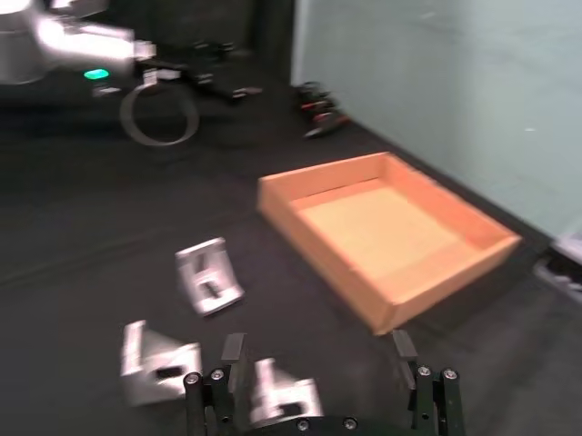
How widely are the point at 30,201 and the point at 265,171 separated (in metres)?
0.26

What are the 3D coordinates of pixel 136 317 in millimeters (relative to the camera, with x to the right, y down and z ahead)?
(-118, 76, 274)

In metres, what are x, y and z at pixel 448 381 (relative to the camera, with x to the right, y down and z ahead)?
(0.057, 0.059, 0.128)

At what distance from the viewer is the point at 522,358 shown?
0.30 meters

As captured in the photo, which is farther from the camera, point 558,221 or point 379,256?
point 558,221

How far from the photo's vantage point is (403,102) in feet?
2.94

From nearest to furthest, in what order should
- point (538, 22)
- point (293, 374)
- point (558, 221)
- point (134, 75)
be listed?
1. point (293, 374)
2. point (134, 75)
3. point (538, 22)
4. point (558, 221)

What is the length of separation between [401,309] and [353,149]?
34.7 centimetres

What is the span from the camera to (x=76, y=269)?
0.987ft

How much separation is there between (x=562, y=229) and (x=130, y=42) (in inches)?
30.79

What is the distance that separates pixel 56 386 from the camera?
0.23m

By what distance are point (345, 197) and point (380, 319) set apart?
201mm

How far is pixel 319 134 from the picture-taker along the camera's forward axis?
591 mm

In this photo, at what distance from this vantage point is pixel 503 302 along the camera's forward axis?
1.147ft

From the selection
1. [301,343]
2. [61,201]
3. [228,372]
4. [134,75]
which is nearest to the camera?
[228,372]

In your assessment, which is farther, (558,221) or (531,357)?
(558,221)

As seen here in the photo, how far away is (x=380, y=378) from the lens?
265mm

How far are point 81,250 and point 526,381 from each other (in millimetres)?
392

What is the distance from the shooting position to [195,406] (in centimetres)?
12.2

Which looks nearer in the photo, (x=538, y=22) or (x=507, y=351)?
(x=507, y=351)

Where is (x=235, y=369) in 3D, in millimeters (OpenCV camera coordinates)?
(-21, 58, 138)

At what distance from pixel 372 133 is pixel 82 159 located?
1.508ft

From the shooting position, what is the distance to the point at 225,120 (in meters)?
0.59
